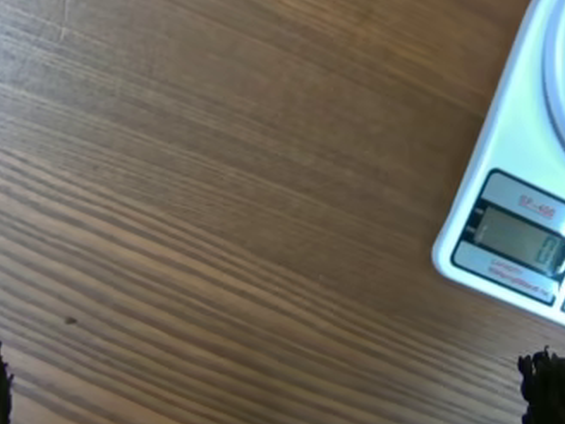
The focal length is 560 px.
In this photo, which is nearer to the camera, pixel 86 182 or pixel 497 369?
pixel 86 182

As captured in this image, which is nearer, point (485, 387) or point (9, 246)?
point (9, 246)

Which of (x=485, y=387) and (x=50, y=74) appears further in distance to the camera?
(x=485, y=387)

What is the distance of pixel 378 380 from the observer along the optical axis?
0.30 metres

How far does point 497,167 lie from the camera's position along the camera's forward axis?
0.29 meters

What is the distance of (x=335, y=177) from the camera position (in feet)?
0.96

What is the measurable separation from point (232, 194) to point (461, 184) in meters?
0.12

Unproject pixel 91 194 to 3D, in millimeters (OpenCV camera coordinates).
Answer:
(-93, -8, 271)

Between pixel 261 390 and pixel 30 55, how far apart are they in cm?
20.2

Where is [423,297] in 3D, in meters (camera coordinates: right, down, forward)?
(0.077, 0.047, 0.307)

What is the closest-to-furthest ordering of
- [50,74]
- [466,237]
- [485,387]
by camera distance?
[50,74], [466,237], [485,387]

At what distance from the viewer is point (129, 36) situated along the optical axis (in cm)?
27.0

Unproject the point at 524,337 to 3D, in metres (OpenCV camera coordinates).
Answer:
(0.138, 0.071, 0.321)

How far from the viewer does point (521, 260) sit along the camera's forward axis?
0.978 feet

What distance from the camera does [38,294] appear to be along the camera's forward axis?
0.880 feet

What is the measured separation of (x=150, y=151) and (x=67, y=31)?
7.0 cm

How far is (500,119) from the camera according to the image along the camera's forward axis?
0.942 ft

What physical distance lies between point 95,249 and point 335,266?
12.2 cm

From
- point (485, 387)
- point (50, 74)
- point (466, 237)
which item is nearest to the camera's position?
point (50, 74)

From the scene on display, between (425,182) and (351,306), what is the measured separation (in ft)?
0.26

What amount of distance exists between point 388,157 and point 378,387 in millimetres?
124

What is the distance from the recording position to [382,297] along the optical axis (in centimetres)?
30.3

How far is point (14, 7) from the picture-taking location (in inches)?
10.20
